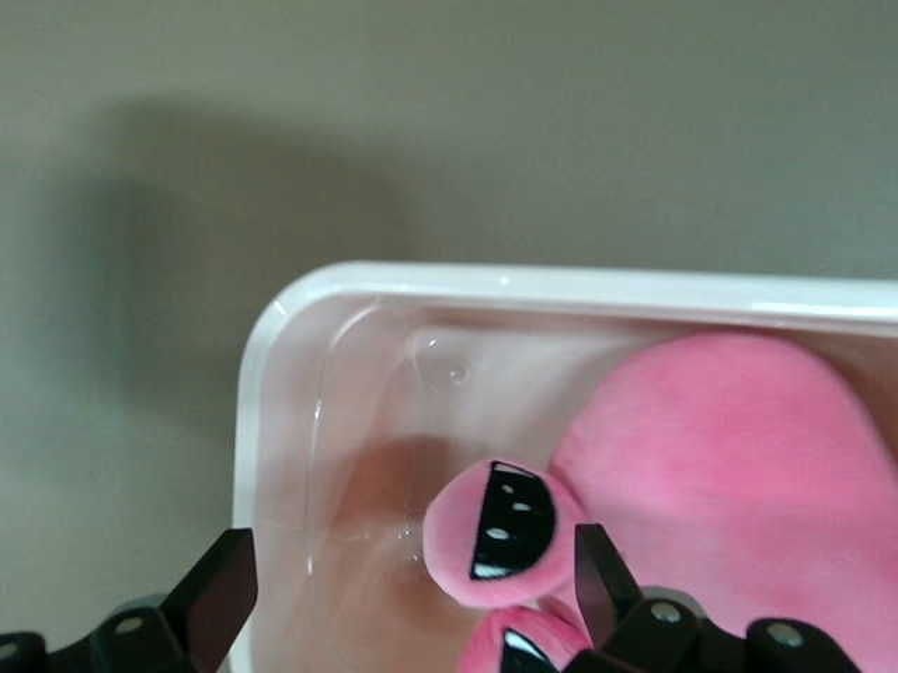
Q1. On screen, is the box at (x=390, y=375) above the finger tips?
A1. Yes.

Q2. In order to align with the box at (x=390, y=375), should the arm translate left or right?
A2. It's left for the box at (x=390, y=375).

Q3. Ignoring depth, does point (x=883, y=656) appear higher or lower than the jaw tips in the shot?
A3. In the shot, point (x=883, y=656) appears lower than the jaw tips.

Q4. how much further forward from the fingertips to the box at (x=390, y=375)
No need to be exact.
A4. Still 0.19 meters.

